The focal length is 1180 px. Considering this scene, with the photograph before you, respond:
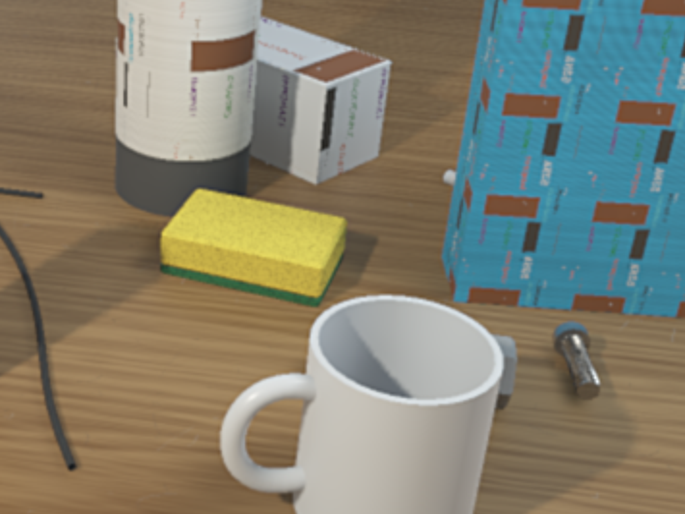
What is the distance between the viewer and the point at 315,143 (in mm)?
788

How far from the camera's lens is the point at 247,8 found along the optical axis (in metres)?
0.694

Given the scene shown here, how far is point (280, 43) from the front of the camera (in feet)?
2.707

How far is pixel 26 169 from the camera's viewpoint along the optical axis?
77.6 centimetres

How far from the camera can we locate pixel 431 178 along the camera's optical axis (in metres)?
0.827

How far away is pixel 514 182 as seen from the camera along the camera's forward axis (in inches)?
25.61

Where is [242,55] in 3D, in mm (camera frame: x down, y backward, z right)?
(-121, -706, -60)

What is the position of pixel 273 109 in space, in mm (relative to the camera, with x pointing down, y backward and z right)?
(-100, -801, -47)

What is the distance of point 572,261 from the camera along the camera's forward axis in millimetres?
677

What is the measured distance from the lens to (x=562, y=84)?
624 millimetres

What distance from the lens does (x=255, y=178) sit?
0.799 metres
